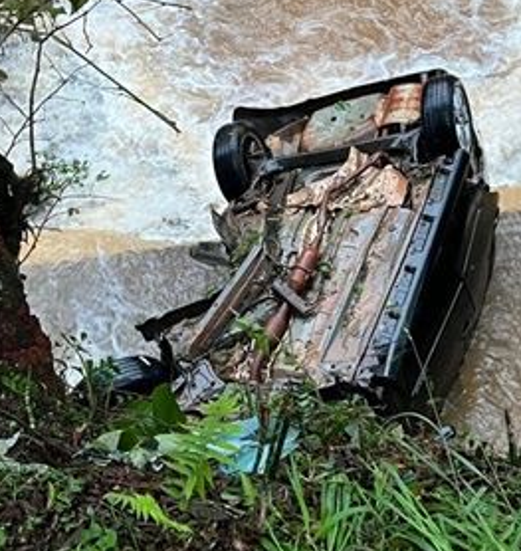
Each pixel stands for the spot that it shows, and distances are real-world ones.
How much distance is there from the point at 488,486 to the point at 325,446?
479mm

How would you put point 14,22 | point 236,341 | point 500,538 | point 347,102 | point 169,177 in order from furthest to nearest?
point 169,177, point 347,102, point 236,341, point 14,22, point 500,538

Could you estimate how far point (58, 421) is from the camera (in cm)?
333

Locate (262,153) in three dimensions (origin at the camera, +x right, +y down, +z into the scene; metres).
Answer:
(0.01, -0.75, 6.81)

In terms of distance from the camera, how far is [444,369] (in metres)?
5.85

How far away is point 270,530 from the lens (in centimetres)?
291

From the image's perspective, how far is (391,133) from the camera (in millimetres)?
6473

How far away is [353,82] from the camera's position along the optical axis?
346 inches

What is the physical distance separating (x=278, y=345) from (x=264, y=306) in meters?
0.43

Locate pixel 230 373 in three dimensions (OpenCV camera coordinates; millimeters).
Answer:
(-144, 475, 5438)

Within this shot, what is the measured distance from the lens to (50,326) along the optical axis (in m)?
7.21

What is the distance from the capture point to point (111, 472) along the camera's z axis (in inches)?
123

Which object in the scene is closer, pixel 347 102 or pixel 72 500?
pixel 72 500

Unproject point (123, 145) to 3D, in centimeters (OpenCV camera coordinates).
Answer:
(-104, -99, 849)

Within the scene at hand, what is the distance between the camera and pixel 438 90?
6.28m

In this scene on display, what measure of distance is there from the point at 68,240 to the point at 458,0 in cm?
404

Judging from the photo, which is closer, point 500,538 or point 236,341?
point 500,538

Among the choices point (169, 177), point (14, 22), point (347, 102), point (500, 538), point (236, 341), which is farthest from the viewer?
point (169, 177)

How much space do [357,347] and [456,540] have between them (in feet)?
8.02

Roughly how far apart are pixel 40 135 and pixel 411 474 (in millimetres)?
5926

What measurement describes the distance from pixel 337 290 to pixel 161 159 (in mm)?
3103

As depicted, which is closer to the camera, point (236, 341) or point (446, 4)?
point (236, 341)

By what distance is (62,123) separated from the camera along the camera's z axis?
8.60 m
